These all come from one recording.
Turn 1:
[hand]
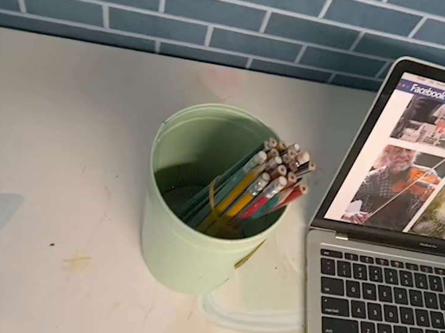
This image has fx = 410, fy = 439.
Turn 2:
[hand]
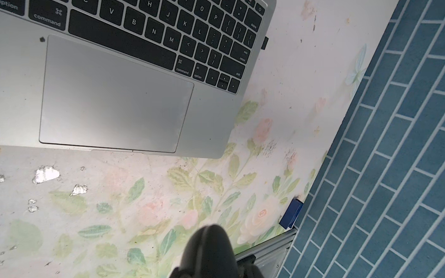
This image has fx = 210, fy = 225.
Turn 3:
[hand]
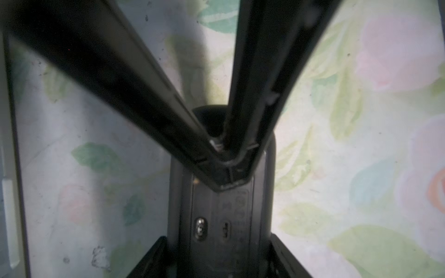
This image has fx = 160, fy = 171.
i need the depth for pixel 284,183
approximately 3.8 inches

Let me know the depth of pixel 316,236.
approximately 3.7 inches

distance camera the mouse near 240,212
approximately 2.8 inches

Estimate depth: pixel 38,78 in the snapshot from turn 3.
approximately 4.1 inches

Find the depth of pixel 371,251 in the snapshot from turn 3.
approximately 3.6 inches

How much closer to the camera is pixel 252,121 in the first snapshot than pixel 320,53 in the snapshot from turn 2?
2.9 inches

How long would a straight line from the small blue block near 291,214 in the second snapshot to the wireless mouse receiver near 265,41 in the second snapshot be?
approximately 18.1 inches

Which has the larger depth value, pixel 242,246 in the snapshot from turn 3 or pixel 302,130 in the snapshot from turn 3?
pixel 302,130 in the snapshot from turn 3

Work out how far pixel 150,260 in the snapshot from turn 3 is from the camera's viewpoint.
approximately 2.8 inches

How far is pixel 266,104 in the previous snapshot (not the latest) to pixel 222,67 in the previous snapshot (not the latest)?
approximately 4.8 inches

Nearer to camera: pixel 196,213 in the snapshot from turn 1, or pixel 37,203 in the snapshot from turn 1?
pixel 196,213 in the snapshot from turn 1

